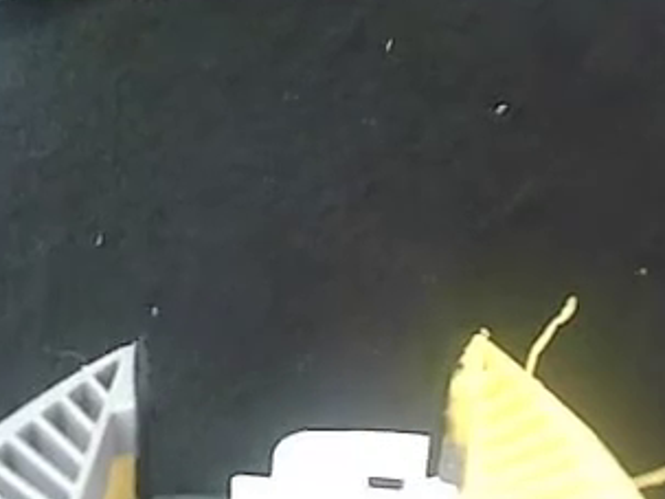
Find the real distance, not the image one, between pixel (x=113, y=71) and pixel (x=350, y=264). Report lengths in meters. 0.064
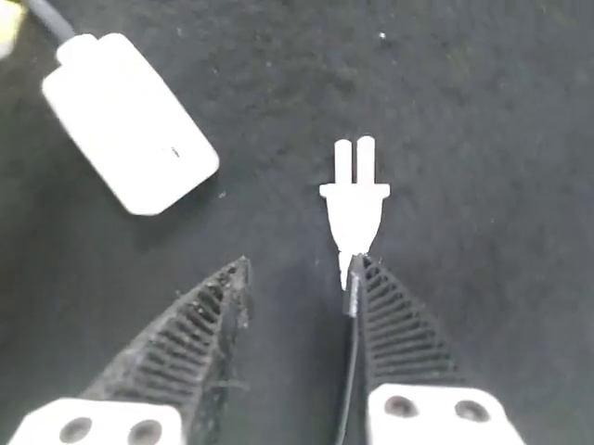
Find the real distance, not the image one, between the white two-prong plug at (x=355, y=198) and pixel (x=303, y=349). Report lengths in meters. 0.059
